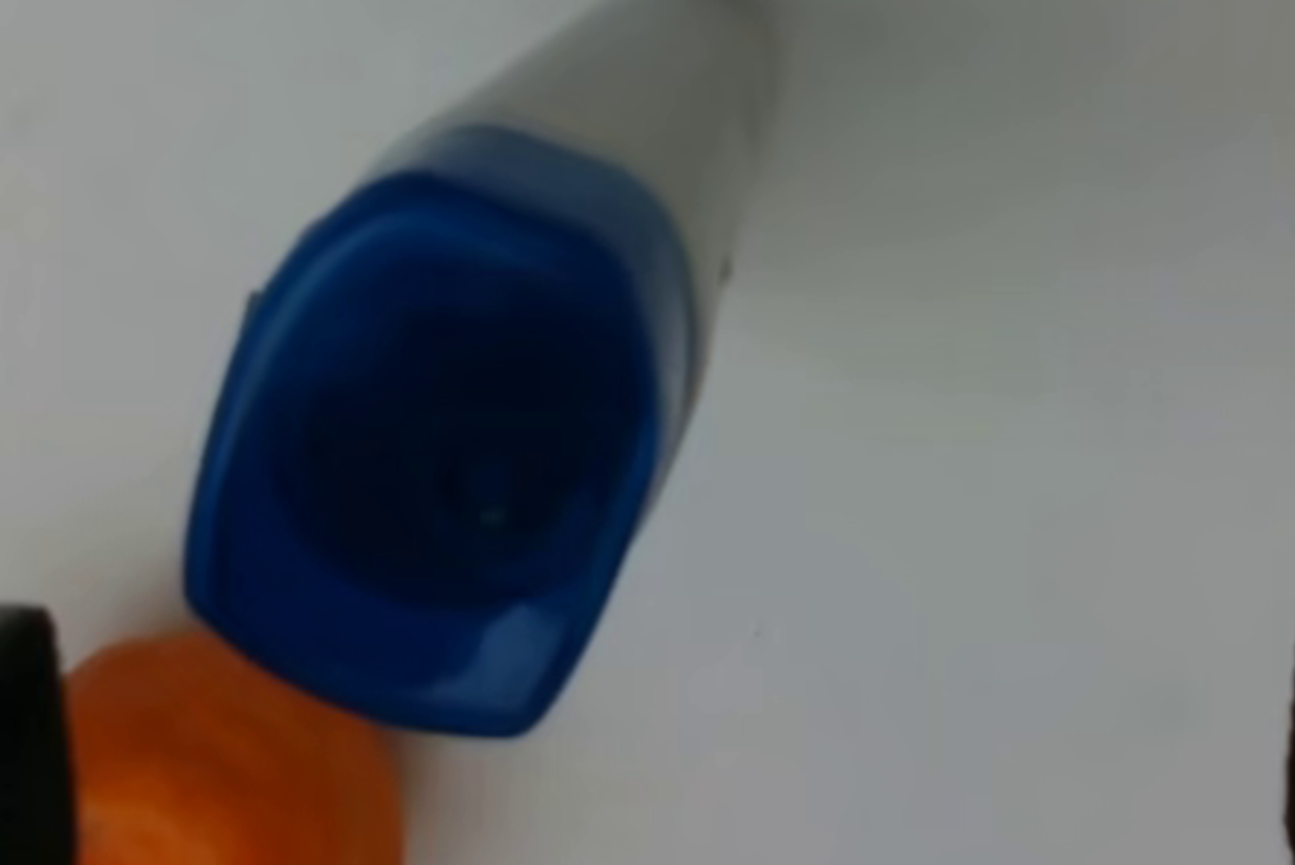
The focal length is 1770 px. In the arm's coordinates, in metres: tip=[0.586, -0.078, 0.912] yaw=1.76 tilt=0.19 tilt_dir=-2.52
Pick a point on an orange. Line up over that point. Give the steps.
Orange: at (234, 799)
Going straight down, the gripper lands at: (690, 163)
Gap right in the image ≈ -0.067 m
Gap up in the image ≈ -0.092 m
Image right, in the arm's axes = (cos(yaw), sin(yaw)) = (cos(1.76), sin(1.76)) = (-0.188, 0.982)
Image up, in the arm's axes = (-sin(yaw), cos(yaw)) = (-0.982, -0.188)
Move = gap right × image right + gap up × image up = -0.067 × (-0.188, 0.982) + (-0.092) × (-0.982, -0.188) = (0.103, -0.048) m
New position = tip + move = (0.586, -0.078) + (0.103, -0.048) = (0.689, -0.126) m
Length of the move = √(0.103² + (-0.048)²) = 0.114 m
Already lined up (within 0.02 m)? 0.114 ≥ 0.02, so no
